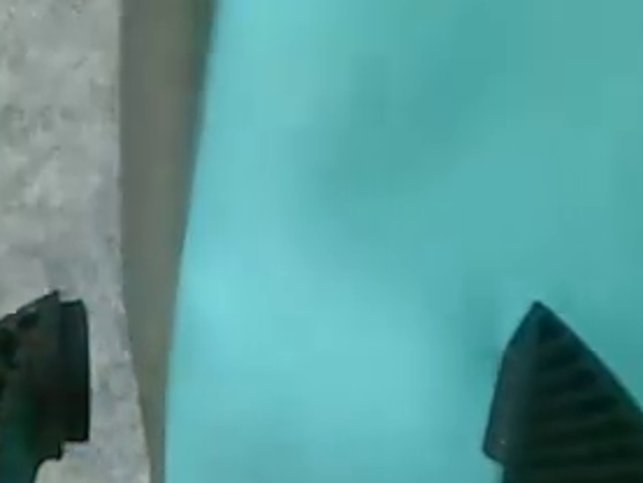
- Seen from the camera, which is farther off, point (75, 124) or point (567, 356)?
(A) point (75, 124)
(B) point (567, 356)
- A
- Where along the depth axis is point (40, 395), counting from the camera?
(A) 4.5 inches
(B) 7.5 inches
(C) 12.5 inches
- A
- What depth does the camera see point (45, 135) at?
(A) 6.1 inches
(B) 11.8 inches
- A
- How far from the camera would you say point (128, 254) is?
(A) 2.1 inches
(B) 6.4 inches
(C) 3.7 inches
(D) 1.2 inches
- B
- Using depth, how far is point (40, 395) from point (80, 121)?
(A) 1.1 inches
(B) 0.6 inches
(C) 2.1 inches
(D) 0.3 inches
- C
